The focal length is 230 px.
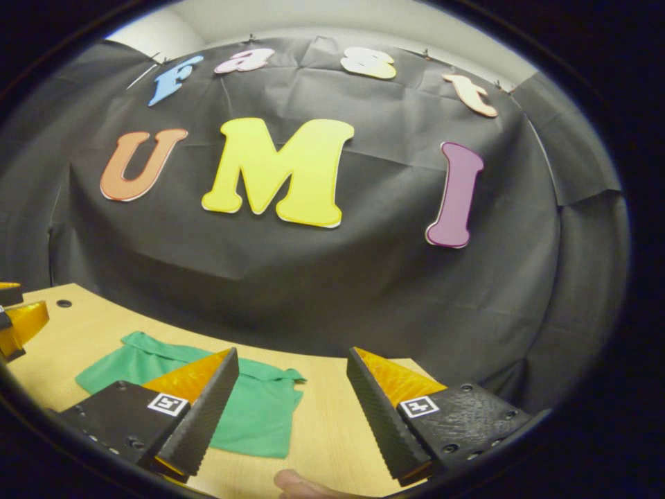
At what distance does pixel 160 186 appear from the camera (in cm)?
44.7

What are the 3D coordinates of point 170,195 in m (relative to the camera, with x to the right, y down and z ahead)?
(-0.420, -0.168, 0.453)

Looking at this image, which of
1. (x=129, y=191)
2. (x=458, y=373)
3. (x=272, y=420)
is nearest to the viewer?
(x=272, y=420)

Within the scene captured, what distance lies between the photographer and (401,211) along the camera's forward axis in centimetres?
48.5

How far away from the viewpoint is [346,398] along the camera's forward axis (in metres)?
0.341

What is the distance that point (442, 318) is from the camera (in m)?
0.526

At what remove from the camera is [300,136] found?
1.575 ft

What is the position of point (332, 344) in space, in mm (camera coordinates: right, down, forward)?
(9, 279, 532)

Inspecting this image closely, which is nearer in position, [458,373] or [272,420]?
[272,420]

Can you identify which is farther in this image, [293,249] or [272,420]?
[293,249]

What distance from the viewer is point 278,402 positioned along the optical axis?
0.283m

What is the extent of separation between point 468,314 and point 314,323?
17.01 inches

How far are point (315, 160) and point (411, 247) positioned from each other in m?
0.319

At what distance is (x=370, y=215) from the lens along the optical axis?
1.588 feet

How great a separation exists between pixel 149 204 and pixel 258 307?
0.443 meters

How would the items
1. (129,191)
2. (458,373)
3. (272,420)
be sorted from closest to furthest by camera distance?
1. (272,420)
2. (129,191)
3. (458,373)

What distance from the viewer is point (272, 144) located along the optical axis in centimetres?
47.9

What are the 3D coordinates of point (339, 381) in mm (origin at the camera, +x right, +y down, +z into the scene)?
(27, 322, 402)

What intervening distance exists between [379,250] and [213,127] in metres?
0.594

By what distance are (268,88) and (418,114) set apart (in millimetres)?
453

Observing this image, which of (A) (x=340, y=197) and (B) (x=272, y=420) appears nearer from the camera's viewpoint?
(B) (x=272, y=420)

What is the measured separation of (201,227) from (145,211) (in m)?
0.199

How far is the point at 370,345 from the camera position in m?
0.542
